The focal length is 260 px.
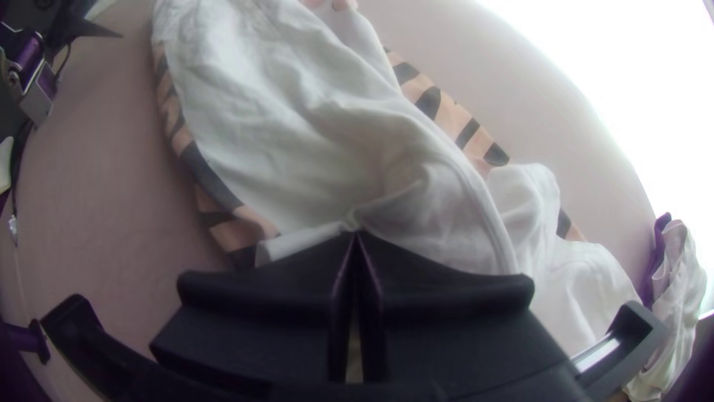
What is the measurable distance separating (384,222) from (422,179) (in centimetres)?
2.4

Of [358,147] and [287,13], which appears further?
[287,13]

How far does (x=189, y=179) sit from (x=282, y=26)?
11.9 cm

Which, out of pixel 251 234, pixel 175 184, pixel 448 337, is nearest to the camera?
pixel 448 337

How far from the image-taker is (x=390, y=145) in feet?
0.375

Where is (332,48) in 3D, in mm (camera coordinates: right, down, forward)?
(-15, -73, 139)

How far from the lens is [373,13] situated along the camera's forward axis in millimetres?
233

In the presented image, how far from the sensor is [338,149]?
123mm

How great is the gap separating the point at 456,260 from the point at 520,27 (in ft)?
1.242

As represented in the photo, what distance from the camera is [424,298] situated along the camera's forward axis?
0.037 m

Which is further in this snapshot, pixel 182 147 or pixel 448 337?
pixel 182 147

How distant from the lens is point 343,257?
0.071 metres

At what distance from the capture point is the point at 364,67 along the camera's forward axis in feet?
0.443

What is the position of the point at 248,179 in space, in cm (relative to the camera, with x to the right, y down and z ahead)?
(-5.4, 0.4, 11.9)

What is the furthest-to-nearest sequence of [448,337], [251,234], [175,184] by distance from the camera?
[175,184]
[251,234]
[448,337]

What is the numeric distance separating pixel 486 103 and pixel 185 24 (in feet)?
0.871

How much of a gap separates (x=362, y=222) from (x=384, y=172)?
25 millimetres

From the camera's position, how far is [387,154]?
11.5cm

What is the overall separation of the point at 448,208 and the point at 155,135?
20.0 centimetres

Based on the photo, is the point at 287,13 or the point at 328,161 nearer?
the point at 328,161

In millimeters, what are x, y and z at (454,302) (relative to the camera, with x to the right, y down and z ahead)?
(16, 22, 37)

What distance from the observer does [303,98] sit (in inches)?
5.16

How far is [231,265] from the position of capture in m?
0.120
